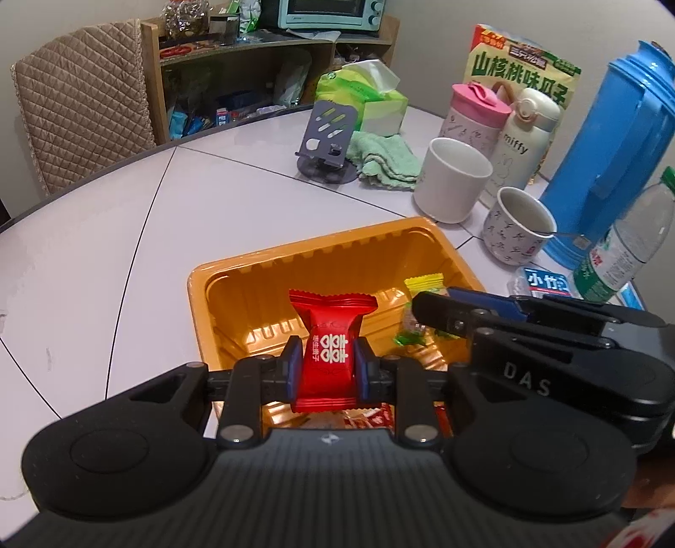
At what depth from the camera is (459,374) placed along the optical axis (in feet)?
0.286

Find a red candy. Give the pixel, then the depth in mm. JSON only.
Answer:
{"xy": [331, 352], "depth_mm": 140}

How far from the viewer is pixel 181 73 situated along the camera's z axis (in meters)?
0.941

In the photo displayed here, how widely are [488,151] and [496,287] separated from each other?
0.664 feet

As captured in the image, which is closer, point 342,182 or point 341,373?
point 341,373

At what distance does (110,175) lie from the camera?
1.223ft

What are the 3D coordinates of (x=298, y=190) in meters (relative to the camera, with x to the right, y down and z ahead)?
(-0.040, -0.095, 0.388)

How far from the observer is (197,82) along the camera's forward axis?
100.6cm

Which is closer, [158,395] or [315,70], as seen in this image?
[158,395]

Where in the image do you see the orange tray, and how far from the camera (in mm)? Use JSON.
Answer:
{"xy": [198, 287], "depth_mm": 202}

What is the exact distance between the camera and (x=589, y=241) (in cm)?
32.3

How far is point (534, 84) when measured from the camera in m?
0.367

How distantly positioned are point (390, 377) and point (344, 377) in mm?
39

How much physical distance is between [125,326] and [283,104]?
110.5 cm

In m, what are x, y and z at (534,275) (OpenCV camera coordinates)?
(0.234, 0.011, 0.304)

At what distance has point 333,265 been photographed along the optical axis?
25.5 centimetres

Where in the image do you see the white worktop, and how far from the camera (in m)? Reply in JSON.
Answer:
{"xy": [211, 190], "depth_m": 0.370}

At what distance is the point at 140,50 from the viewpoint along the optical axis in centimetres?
63.8

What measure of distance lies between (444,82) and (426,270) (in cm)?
102.4

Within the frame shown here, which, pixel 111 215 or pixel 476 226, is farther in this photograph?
pixel 476 226
